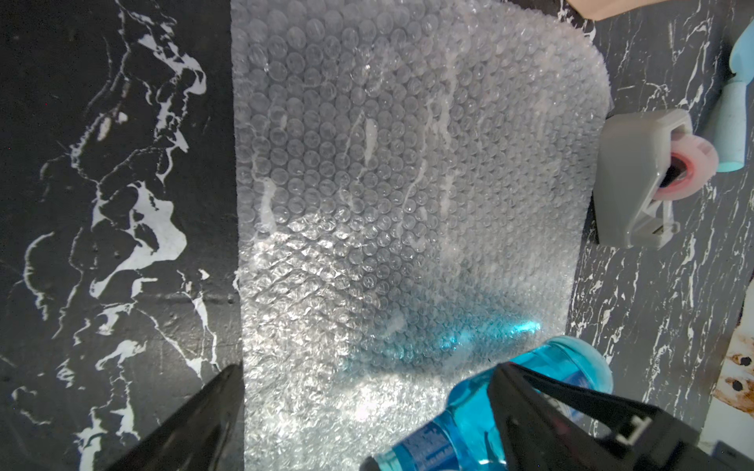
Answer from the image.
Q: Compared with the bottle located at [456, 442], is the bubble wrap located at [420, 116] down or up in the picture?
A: up
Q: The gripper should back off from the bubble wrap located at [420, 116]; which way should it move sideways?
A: left
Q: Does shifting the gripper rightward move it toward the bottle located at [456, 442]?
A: yep
